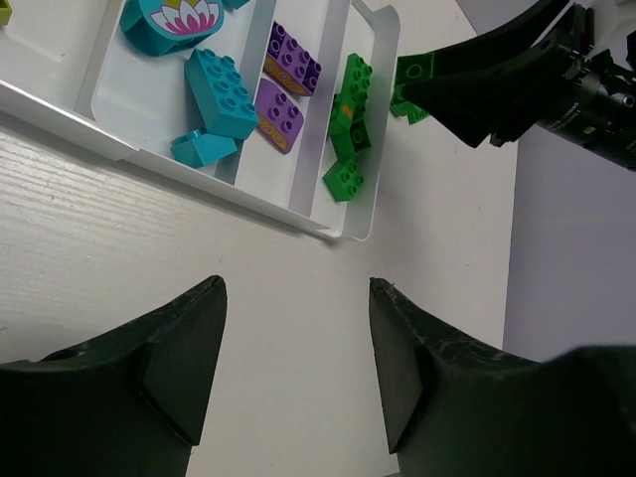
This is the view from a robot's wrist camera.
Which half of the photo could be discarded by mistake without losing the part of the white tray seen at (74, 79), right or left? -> right
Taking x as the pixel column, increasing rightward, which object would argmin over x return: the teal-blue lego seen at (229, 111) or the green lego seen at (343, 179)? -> the teal-blue lego
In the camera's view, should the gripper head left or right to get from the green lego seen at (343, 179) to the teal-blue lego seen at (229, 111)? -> left
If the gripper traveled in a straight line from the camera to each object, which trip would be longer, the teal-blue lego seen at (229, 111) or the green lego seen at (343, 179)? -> the green lego
